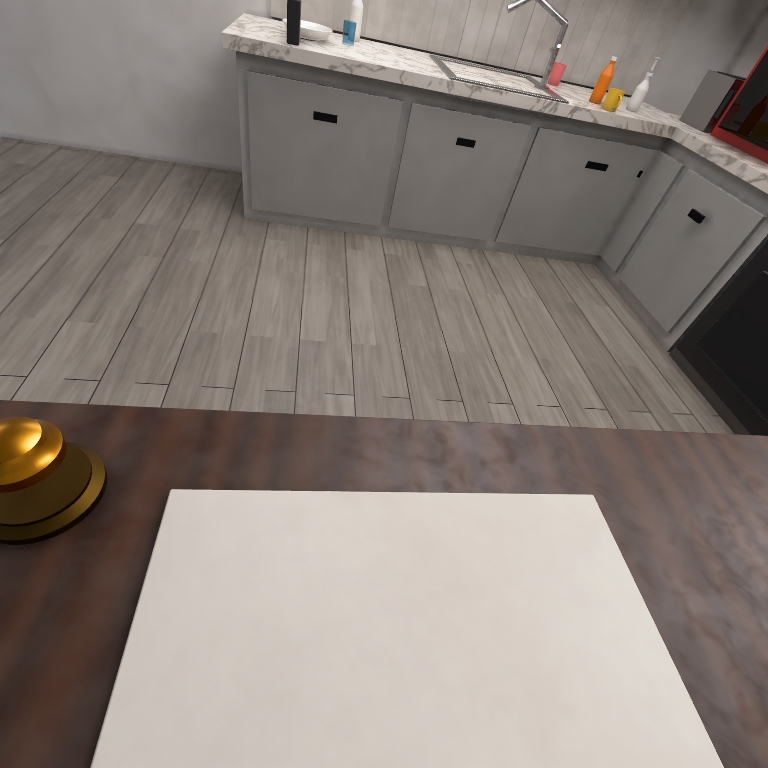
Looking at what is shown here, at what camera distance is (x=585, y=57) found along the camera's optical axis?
2.810 m

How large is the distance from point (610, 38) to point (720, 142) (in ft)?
3.499

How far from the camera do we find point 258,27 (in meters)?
2.235

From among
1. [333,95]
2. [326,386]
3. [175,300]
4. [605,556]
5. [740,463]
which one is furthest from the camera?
[333,95]

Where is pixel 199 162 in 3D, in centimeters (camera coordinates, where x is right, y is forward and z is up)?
(-133.0, 307.3, 159.6)

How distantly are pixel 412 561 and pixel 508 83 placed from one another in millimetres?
2875

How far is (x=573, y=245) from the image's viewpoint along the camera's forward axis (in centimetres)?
298.4

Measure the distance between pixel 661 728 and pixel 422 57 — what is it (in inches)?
123.19

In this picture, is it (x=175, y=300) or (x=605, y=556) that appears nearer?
(x=605, y=556)

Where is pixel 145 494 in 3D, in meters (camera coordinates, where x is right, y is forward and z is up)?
(-0.210, 0.375, -0.097)

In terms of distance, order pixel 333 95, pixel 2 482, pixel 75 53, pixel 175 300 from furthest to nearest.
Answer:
pixel 75 53
pixel 333 95
pixel 175 300
pixel 2 482

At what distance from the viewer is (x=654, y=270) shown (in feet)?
8.391

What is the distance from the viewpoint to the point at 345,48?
2268 mm

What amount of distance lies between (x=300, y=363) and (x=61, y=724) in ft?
5.344

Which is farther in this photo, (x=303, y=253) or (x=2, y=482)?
(x=303, y=253)

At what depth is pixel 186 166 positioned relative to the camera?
304.9cm

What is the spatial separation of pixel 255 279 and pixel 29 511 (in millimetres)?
2050

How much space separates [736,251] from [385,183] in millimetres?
1867

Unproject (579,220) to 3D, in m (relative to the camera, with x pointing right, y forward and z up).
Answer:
(1.308, 2.853, 1.094)

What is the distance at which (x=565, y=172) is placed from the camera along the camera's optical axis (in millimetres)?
2616

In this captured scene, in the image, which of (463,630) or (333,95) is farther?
(333,95)

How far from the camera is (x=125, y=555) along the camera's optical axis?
0.337 metres

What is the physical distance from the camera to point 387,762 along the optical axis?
0.273 meters
